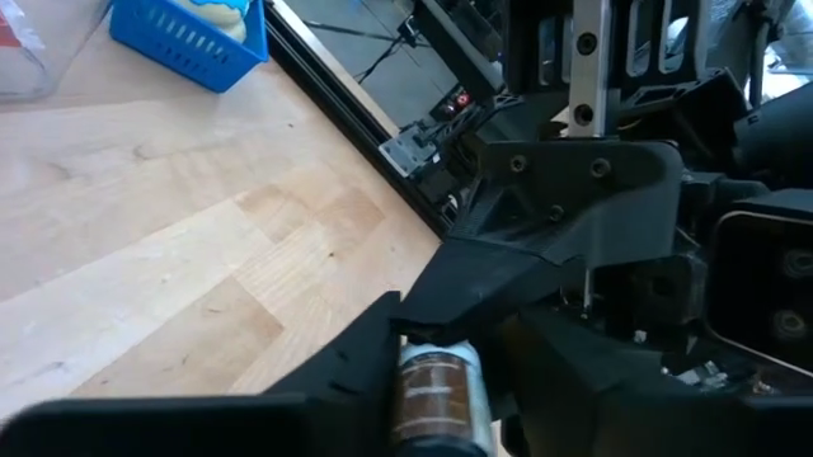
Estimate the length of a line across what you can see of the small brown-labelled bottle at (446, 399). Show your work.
Physical size ≈ 1.7 cm
Endpoints: (394, 399), (487, 399)
Size in pixels = 487 - 394 = 93 px
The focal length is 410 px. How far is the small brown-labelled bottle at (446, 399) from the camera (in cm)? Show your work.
Depth = focal length × physical size / size in pixels = 410 × 1.7 / 93 = 7.5 cm
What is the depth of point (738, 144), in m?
0.170
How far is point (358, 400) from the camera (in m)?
0.059
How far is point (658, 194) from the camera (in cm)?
10.7
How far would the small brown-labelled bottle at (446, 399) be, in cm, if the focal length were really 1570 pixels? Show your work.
Depth = focal length × physical size / size in pixels = 1570 × 1.7 / 93 = 28.7 cm
